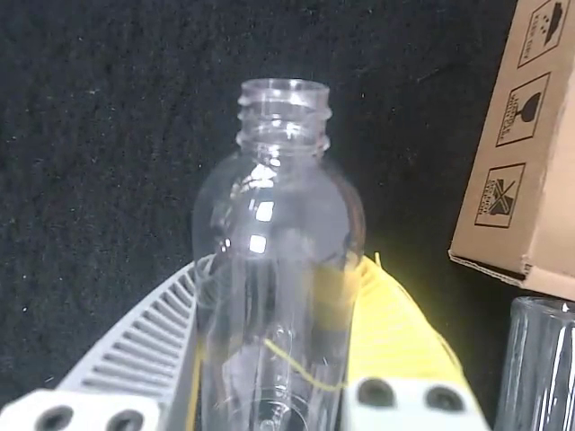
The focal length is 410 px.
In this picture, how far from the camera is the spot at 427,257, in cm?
~18.1 cm
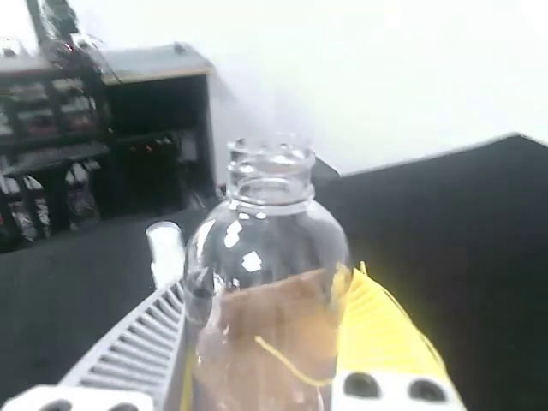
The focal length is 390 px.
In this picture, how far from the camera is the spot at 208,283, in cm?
~9.5 cm
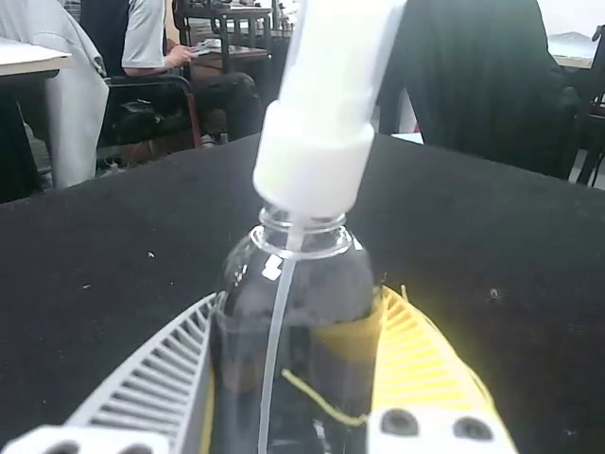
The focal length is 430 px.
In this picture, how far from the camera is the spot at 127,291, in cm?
~26.1 cm
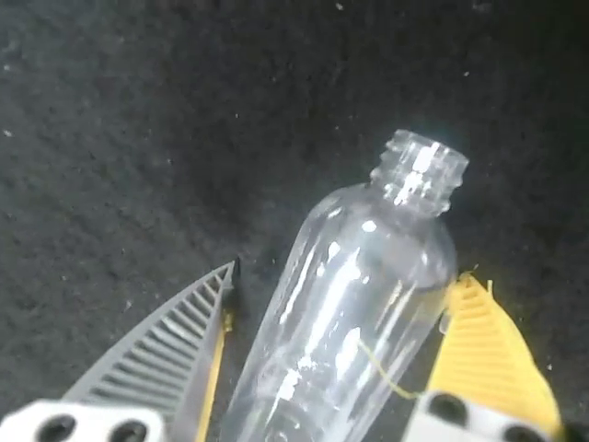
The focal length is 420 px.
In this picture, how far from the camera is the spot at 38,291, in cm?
~15.6 cm
